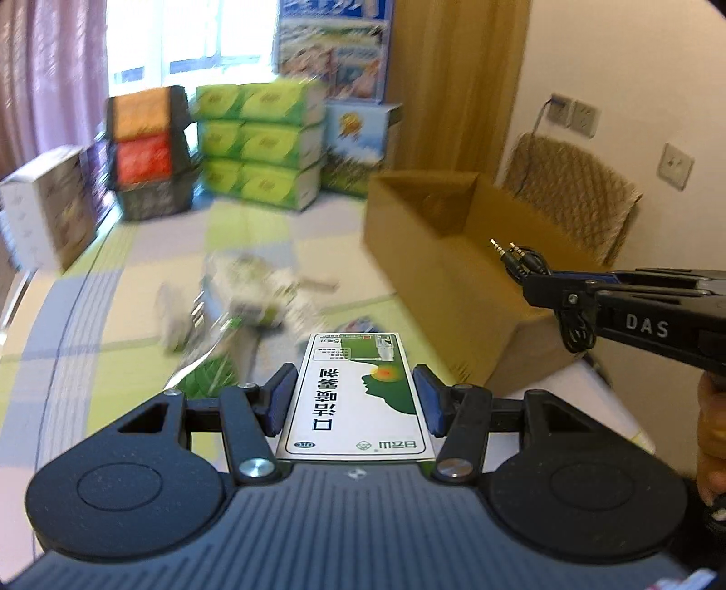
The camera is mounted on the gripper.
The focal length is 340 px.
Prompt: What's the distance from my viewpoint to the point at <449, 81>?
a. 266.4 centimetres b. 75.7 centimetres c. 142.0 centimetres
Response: b

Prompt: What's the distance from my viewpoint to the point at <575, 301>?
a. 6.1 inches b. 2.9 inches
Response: a

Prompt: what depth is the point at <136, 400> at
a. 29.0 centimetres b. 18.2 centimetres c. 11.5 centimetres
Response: a

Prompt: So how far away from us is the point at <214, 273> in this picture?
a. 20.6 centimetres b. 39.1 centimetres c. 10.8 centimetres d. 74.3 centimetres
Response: b

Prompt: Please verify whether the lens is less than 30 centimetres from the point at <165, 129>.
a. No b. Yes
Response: a

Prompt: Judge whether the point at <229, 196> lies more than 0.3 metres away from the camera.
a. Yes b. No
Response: a

